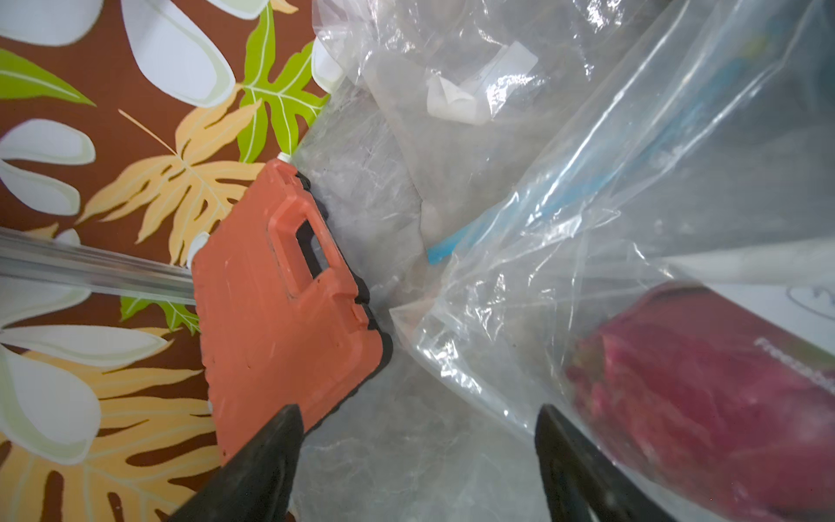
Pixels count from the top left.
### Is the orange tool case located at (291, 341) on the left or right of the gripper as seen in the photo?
left

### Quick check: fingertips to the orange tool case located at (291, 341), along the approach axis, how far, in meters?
0.138

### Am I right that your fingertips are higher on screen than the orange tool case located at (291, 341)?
no

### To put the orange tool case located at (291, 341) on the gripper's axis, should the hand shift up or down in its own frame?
down

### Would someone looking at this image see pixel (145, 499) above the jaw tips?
no

